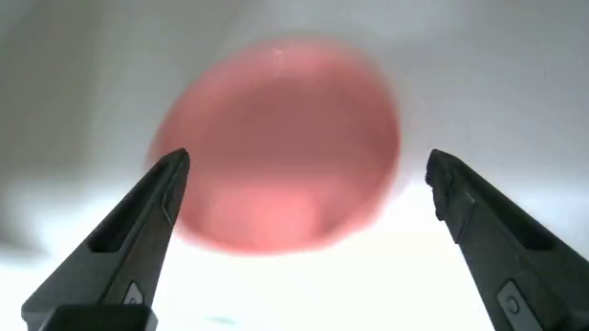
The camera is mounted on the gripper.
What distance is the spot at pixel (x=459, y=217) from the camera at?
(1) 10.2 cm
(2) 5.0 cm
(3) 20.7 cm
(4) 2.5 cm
(1) 10.2 cm
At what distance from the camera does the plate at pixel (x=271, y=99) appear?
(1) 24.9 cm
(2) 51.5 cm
(1) 24.9 cm
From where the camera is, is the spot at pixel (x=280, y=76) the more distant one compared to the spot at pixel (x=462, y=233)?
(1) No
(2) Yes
(2) Yes
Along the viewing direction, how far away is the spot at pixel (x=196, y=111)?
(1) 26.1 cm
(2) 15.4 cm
(1) 26.1 cm
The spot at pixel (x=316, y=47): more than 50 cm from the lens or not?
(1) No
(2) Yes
(1) No
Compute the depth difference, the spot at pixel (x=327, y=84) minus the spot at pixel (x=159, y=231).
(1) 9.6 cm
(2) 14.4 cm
(2) 14.4 cm
